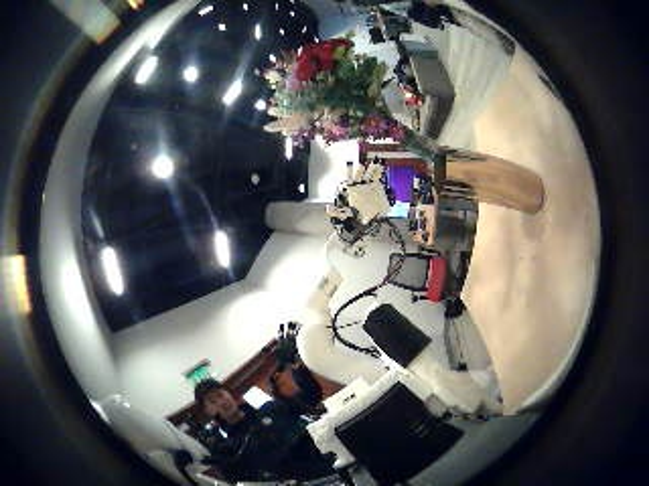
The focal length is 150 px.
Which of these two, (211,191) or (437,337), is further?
(211,191)

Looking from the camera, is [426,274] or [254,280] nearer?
[426,274]

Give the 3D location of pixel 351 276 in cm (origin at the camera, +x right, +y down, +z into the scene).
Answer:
(46.4, 55.4, 222.0)

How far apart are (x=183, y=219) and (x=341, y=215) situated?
2.69 meters

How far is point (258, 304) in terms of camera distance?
2.13 m

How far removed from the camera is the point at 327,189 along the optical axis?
12.872ft

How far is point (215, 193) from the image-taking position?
89.63 inches

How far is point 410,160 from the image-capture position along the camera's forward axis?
3.09m

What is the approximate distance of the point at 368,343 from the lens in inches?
62.63

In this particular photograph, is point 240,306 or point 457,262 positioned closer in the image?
point 457,262

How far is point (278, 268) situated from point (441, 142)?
3.86 m

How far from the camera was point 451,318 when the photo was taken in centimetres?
140.0

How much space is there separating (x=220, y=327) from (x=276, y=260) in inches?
56.98

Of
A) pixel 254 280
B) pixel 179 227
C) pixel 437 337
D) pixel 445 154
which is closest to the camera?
pixel 445 154

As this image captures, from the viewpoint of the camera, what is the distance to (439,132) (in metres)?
2.09

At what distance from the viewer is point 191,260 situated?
2.07 meters

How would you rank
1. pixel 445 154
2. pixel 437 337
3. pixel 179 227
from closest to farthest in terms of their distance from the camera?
pixel 445 154
pixel 437 337
pixel 179 227

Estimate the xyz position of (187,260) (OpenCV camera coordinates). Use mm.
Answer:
(-2183, 347, 2007)

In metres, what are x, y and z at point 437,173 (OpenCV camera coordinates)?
(0.226, -0.128, 0.238)

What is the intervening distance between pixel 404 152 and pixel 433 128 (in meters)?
1.04

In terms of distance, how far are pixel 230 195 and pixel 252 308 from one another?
78.91 inches

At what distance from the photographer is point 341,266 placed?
2.37m

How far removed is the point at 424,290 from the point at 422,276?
0.556 ft
